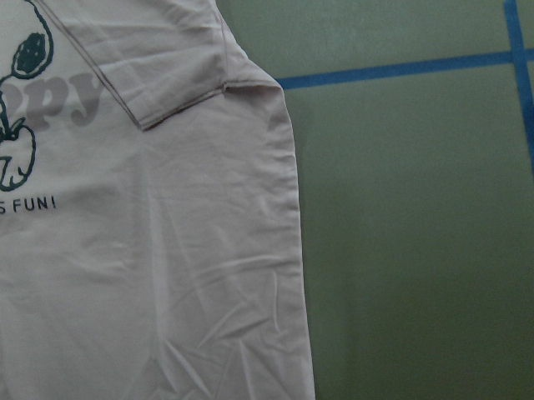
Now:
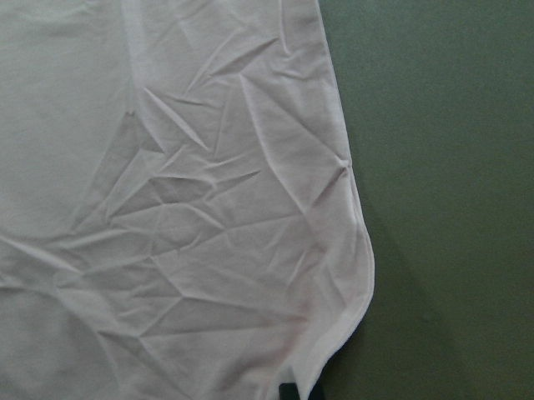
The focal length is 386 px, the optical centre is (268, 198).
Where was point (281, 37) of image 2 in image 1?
[274, 317]
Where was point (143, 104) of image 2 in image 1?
[163, 352]
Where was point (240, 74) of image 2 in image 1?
[240, 340]
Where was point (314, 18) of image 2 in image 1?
[300, 307]
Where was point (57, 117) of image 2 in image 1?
[94, 351]
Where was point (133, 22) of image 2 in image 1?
[160, 283]
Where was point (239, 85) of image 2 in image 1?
[238, 349]
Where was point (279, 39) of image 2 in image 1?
[272, 318]
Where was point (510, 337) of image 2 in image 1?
out of view
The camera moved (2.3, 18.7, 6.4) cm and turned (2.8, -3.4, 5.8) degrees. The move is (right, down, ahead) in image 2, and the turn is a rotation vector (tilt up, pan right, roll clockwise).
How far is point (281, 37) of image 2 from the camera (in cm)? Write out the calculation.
Same point in image 1: (274, 317)
Lens distortion: small
With the camera's turn undone = (274, 317) rotated by (-2.8, 3.4, -5.8) degrees = (310, 336)
Disparity in y = 336 − 37 = 299 px
Pixels from centre = 336 − 198 = 138 px
Depth = (focal length × move down − pixels from centre × move ahead) ÷ disparity = (386 × 18.7 − 138 × 6.4) ÷ 299 = (7218.2 − 883.2) ÷ 299 = 6335 ÷ 299 = 21.2 cm
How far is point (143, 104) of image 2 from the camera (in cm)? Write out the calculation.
Same point in image 1: (163, 352)
Lens distortion: small
With the camera's turn undone = (163, 352) rotated by (-2.8, 3.4, -5.8) degrees = (202, 381)
Disparity in y = 381 − 104 = 277 px
Pixels from centre = 381 − 198 = 183 px
Depth = (focal length × move down − pixels from centre × move ahead) ÷ disparity = (386 × 18.7 − 183 × 6.4) ÷ 277 = (7218.2 − 1171.2) ÷ 277 = 6047 ÷ 277 = 21.8 cm
